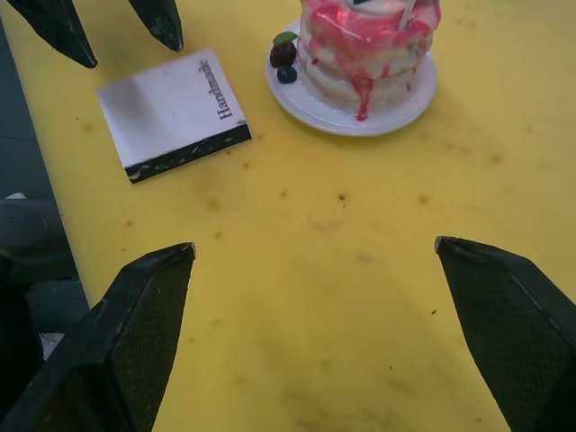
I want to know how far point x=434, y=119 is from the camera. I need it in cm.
24.6

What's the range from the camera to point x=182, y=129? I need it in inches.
9.1

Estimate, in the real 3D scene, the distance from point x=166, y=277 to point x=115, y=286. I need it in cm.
1.3

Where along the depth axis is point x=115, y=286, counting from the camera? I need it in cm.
7.1

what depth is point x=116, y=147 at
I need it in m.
0.223

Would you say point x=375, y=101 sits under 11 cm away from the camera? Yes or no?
no

